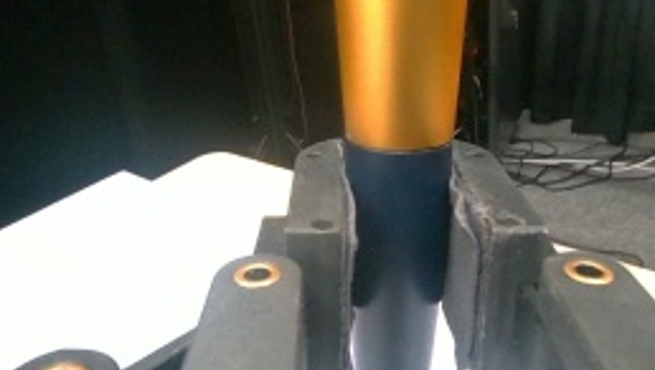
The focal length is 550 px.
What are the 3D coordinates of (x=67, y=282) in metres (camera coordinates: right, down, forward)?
(-0.165, 0.062, 0.359)

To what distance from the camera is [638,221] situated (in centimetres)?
148.8

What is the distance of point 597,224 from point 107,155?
1.265 meters

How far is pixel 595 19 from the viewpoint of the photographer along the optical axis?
1706mm

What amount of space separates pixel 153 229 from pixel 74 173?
33.07 inches

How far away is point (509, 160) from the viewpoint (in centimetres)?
184.9

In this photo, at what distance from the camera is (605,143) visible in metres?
1.887

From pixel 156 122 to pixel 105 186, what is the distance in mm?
828

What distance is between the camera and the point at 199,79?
1.318m

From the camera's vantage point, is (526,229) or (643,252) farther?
(643,252)

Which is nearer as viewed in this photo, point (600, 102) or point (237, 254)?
point (237, 254)

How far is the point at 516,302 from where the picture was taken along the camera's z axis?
0.077 m

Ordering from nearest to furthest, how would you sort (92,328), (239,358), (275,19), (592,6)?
(239,358) < (92,328) < (275,19) < (592,6)

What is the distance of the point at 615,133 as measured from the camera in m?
1.856

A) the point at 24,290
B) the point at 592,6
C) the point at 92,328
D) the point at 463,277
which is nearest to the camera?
the point at 463,277

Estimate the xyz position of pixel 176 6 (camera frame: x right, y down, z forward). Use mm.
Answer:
(-337, -400, 1220)

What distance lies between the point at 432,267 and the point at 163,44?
123.7 cm

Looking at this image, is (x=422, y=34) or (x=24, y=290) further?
(x=24, y=290)

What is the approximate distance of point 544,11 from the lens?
1775mm

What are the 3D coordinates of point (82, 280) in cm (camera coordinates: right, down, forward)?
(-15.6, 6.1, 36.1)

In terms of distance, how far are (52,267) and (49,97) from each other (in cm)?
80.2

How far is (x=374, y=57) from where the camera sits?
0.076 m

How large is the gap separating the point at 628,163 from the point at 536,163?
0.278 metres
